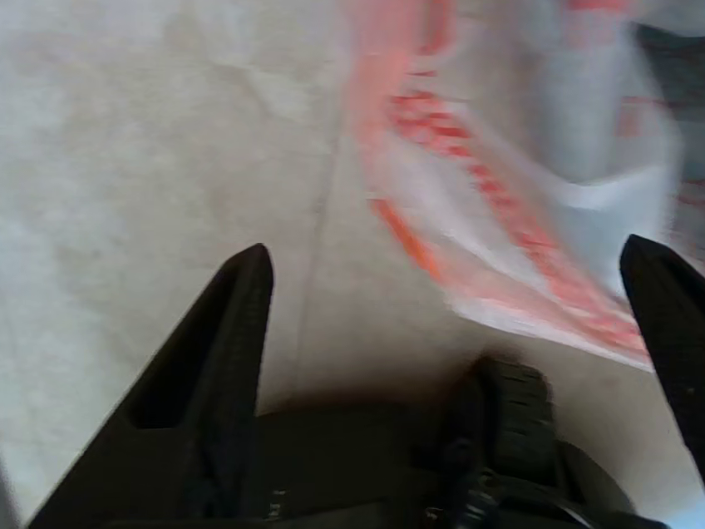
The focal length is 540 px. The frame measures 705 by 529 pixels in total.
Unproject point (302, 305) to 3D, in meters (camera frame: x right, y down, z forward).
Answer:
(-0.049, 0.041, 0.542)

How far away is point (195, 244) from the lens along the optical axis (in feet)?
1.697

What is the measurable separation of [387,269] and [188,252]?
187 millimetres

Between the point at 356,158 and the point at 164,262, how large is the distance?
216mm

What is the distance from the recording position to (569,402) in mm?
581

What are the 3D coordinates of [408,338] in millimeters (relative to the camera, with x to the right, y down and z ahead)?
(57, 76, 552)

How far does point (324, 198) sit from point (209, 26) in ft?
0.508

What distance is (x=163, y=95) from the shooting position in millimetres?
445

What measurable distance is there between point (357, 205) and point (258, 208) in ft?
0.290

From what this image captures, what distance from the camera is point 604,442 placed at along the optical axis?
0.609 meters

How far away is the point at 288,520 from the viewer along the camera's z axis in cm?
41.0

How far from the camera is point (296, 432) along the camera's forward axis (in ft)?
1.813

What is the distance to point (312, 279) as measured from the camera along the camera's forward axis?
0.524 meters

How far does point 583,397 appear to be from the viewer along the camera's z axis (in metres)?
0.574

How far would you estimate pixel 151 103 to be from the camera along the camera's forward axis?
45.1 centimetres

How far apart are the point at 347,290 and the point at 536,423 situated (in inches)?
8.35

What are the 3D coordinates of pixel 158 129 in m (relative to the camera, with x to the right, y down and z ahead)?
(-0.157, -0.110, 0.461)

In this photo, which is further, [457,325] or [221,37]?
[457,325]

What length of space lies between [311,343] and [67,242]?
24.7 centimetres

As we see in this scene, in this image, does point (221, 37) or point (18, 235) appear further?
point (18, 235)
